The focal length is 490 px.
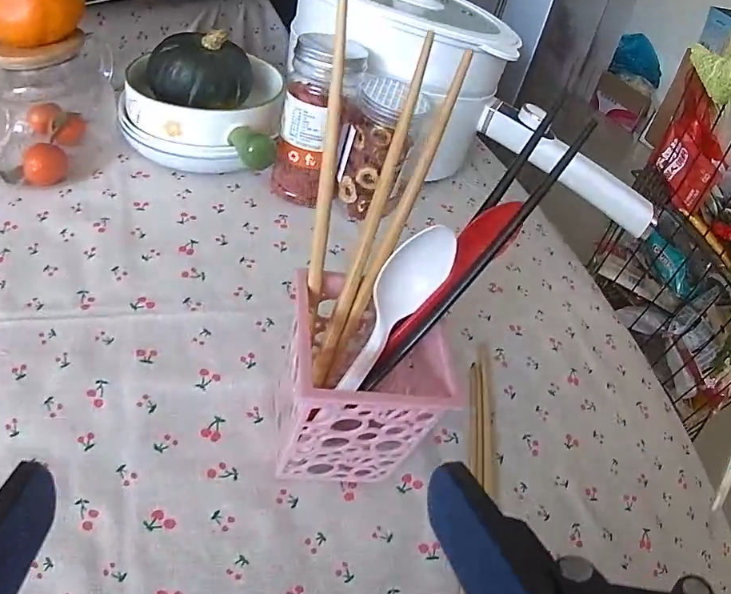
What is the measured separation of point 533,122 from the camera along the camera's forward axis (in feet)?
1.486

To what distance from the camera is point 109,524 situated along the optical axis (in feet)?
0.702

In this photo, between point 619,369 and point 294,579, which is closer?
point 294,579

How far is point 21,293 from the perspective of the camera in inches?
11.11

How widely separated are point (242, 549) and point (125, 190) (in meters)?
0.310

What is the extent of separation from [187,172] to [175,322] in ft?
0.577

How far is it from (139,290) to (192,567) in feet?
0.633

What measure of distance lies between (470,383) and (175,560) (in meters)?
0.239

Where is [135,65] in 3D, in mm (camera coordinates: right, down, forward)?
(-200, -223, 388)

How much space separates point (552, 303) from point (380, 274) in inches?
11.18

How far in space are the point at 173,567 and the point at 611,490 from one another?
1.046 feet

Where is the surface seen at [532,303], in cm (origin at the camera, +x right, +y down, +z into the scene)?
(15.9, 0.4, 44.6)

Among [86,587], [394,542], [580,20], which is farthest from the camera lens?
[580,20]

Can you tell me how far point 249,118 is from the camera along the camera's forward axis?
0.386 meters

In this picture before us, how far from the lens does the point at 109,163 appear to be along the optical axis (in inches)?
15.71

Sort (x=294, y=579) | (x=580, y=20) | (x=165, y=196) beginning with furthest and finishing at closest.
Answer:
(x=580, y=20) > (x=165, y=196) > (x=294, y=579)

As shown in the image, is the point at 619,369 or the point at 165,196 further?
the point at 619,369

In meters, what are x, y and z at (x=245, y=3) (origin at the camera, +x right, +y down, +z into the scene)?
(-0.147, -0.431, 0.613)

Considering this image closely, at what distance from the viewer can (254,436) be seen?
28.0 cm

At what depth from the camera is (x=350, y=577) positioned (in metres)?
0.240

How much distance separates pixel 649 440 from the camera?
1.235 ft

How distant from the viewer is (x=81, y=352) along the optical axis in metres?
0.272

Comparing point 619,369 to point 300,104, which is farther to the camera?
point 619,369
